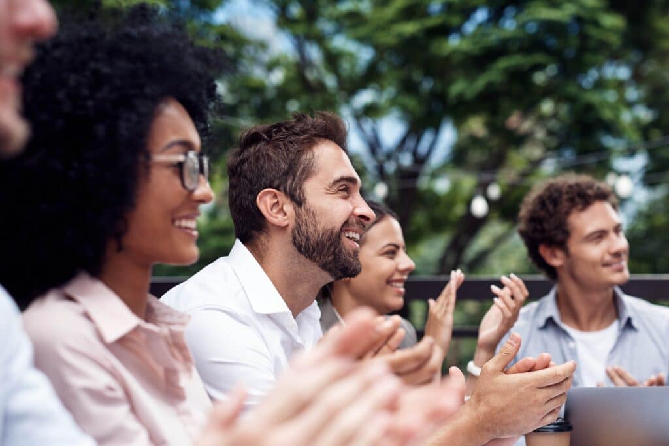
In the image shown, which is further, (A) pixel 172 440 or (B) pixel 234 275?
(B) pixel 234 275

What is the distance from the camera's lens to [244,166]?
202cm

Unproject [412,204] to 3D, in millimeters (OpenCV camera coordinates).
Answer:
(1099, -267, 9602)

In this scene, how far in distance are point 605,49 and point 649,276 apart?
5578 mm

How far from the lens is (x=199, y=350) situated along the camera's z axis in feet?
4.53

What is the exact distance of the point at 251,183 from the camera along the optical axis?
1.97 m

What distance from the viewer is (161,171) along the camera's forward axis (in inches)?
38.2

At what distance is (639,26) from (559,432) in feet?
28.6

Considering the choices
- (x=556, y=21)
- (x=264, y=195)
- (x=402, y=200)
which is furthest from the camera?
(x=402, y=200)

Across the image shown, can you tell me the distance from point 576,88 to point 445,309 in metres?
6.26

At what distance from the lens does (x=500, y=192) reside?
9.76 metres

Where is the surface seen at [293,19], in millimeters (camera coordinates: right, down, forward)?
(-568, -2826, 9484)

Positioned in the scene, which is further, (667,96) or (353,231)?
(667,96)

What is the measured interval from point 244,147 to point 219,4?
5.87 m

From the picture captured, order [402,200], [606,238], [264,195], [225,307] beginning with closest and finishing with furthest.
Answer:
[225,307] < [264,195] < [606,238] < [402,200]

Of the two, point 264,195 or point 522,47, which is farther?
point 522,47

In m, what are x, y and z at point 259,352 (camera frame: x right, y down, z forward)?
(-0.16, 0.28, 1.45)

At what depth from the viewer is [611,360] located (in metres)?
2.45

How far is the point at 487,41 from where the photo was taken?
7902 mm

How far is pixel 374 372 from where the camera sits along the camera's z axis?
0.72 meters

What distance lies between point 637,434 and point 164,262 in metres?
1.15

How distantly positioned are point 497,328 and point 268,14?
797 cm

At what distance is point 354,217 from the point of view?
1913 millimetres
